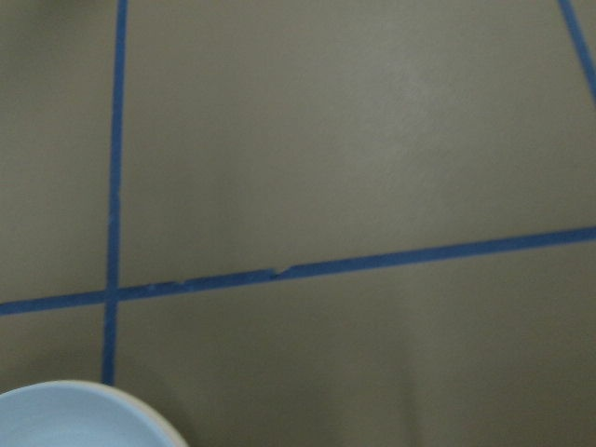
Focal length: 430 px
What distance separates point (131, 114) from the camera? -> 381 mm
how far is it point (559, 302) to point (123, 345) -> 321 mm
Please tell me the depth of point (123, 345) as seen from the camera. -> 321 mm
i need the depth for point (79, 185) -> 363 mm
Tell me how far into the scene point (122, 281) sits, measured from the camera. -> 336 mm
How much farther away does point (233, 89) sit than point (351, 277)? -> 57 mm
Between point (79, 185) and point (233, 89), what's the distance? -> 155 mm
